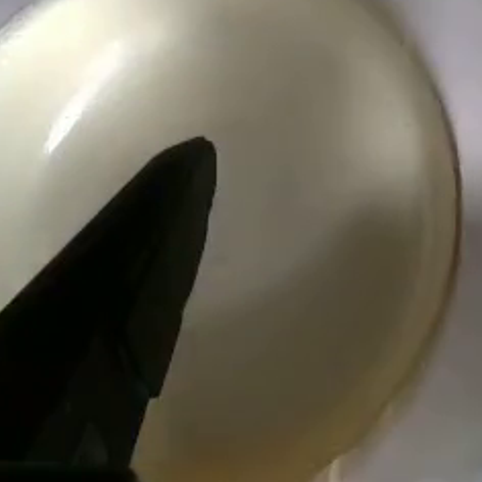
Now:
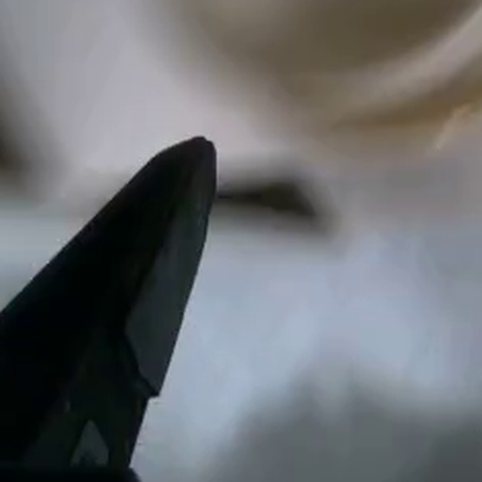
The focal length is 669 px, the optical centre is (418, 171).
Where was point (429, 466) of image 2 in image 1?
out of view
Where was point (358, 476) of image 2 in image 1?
out of view
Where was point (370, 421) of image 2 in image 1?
out of view
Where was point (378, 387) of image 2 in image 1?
out of view
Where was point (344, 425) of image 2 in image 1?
out of view
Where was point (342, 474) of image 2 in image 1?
out of view
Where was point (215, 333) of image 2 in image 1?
out of view
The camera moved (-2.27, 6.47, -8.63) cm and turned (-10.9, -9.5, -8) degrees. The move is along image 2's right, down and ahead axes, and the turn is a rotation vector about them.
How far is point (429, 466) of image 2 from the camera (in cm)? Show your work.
In image 1: out of view, so can't triangulate
Estimated depth ≈ 67.5 cm
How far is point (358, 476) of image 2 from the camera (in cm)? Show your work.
In image 1: out of view, so can't triangulate
Estimated depth ≈ 70.0 cm
